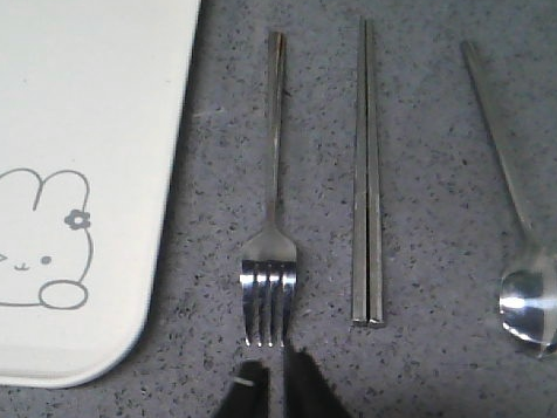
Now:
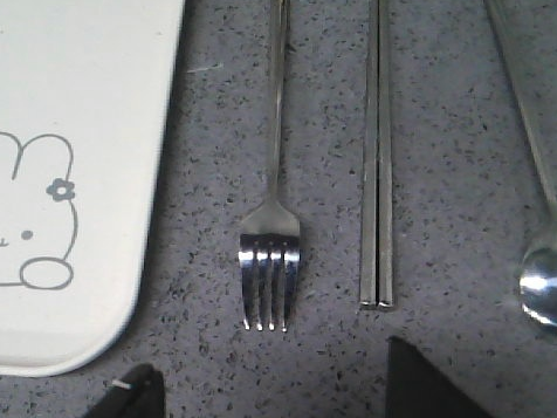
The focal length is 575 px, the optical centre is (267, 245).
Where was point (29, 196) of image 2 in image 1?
[49, 225]
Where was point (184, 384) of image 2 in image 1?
[189, 396]
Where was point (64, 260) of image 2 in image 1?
[80, 282]
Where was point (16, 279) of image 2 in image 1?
[36, 300]
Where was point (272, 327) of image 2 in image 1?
[270, 343]
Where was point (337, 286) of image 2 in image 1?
[331, 305]
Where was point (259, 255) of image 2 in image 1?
[258, 278]
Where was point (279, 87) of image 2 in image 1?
[276, 127]
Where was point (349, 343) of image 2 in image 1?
[342, 357]
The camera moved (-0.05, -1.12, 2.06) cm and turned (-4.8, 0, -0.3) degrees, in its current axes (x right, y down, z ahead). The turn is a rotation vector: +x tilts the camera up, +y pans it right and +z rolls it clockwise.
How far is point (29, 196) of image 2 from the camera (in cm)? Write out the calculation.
In image 1: (49, 225)
Lens distortion: small
Corrected for the turn = (49, 225) rotated by (4.8, 0, 0.3) degrees = (48, 175)
Disparity in y = 175 − 196 = -21 px
Pixels from centre = 175 − 245 = -70 px
Depth = (focal length × move down − pixels from centre × move ahead) / disparity = (575 × (-1.12) − (-70) × 2.06) / (-21) = (-644 − (-144.2)) / (-21) = -499.8 / (-21) = 23.8 cm
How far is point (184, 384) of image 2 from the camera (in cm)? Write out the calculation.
In image 1: (189, 396)
Lens distortion: small
Corrected for the turn = (189, 396) rotated by (4.8, 0, 0.3) degrees = (190, 345)
Disparity in y = 345 − 384 = -39 px
Pixels from centre = 345 − 245 = 100 px
Depth = (focal length × move down − pixels from centre × move ahead) / disparity = (575 × (-1.12) − 100 × 2.06) / (-39) = (-644 − 206) / (-39) = -850 / (-39) = 21.8 cm
